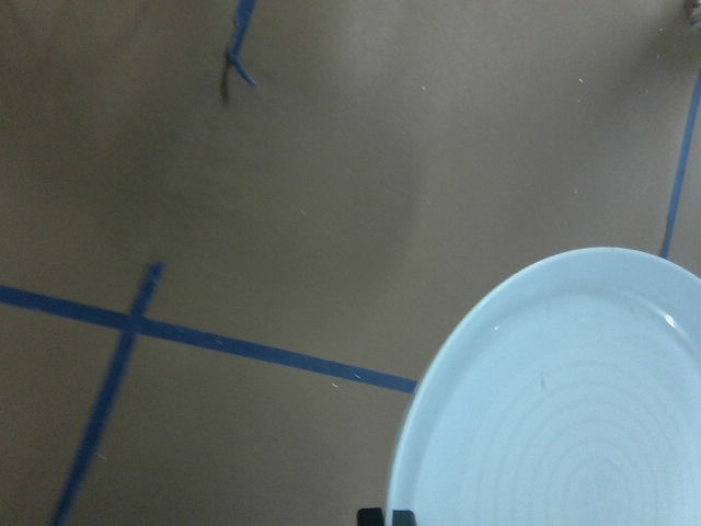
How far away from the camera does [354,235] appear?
0.343 m

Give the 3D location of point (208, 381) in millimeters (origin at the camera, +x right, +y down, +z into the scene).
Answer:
(-86, 70, 310)

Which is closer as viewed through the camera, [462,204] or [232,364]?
[232,364]

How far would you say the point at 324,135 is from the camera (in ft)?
1.103

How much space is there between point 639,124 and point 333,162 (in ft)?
0.910

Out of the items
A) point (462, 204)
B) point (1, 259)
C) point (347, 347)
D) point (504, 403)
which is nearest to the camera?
point (504, 403)

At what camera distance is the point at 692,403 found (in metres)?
0.210

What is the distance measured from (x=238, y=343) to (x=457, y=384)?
0.174 metres

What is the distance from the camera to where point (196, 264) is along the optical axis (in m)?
0.308

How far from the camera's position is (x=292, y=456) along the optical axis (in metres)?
0.328

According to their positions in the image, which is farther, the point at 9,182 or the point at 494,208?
the point at 494,208

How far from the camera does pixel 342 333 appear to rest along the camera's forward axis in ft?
1.115

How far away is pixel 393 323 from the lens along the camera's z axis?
1.157 ft

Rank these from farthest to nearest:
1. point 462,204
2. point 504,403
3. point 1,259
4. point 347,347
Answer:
point 462,204 → point 347,347 → point 1,259 → point 504,403

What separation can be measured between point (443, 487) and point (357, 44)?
0.931ft

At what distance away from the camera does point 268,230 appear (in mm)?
323

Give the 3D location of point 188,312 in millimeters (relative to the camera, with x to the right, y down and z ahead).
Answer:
(-97, 28, 306)

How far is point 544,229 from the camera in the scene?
1.302 ft

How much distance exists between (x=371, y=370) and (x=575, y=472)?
0.170m

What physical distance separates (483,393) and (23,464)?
0.249m

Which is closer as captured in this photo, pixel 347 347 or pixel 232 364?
pixel 232 364

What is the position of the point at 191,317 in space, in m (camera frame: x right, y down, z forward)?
(-0.096, 0.031, 0.306)

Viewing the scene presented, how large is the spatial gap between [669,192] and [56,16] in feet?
1.566
